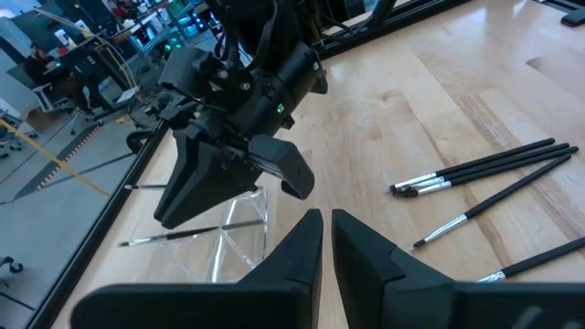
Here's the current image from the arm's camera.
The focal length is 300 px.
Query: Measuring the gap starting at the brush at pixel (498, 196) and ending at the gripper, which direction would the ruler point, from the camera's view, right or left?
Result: left
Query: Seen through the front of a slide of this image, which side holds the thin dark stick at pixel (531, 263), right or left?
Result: right
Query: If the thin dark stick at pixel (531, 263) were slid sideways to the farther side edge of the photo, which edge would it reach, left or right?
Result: left
